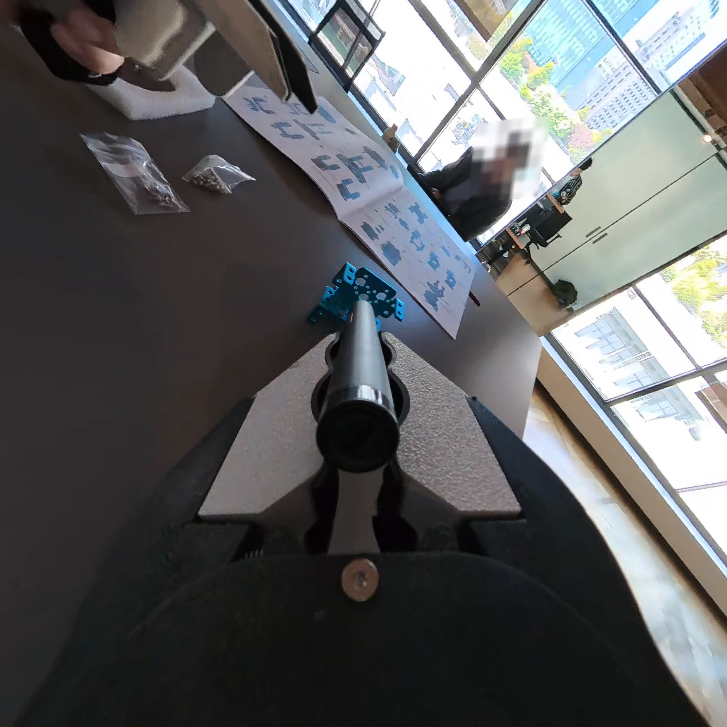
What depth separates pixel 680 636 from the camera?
2.693 metres

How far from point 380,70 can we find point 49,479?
14.184 feet

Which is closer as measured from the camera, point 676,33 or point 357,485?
point 357,485

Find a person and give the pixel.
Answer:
(469, 192)

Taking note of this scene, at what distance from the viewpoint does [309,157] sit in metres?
0.388

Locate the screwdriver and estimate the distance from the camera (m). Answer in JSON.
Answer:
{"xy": [362, 372], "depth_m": 0.078}

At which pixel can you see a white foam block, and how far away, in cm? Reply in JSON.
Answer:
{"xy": [155, 95], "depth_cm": 26.6}

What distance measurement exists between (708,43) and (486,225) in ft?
6.981

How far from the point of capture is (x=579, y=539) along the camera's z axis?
5.9cm

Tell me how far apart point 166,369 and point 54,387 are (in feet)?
0.148

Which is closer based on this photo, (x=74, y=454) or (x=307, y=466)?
(x=307, y=466)

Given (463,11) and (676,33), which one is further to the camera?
(463,11)

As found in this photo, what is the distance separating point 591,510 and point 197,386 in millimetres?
3681

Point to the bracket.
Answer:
(356,290)

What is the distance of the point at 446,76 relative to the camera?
9.574 ft

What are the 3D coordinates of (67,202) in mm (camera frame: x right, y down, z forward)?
(-178, -97, 189)

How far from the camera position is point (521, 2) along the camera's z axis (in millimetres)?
2469

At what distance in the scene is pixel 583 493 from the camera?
9.423 feet

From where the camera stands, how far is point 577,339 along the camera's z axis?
329.7 centimetres

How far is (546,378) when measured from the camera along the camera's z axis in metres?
3.314

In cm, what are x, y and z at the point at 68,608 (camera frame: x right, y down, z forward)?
(-10.9, 9.1, 11.7)
